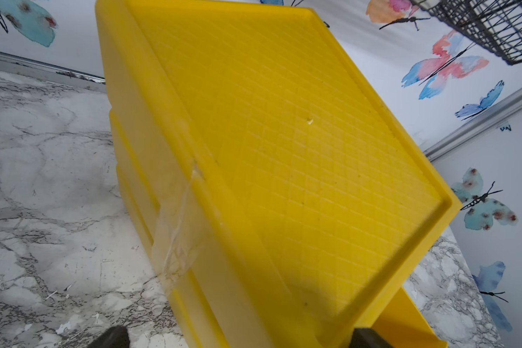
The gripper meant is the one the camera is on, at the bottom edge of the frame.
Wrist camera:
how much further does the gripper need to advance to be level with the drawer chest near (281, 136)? Around 7.3 cm.
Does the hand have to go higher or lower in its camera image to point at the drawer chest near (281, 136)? Up.
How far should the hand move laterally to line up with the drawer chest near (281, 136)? 2.4 cm right.
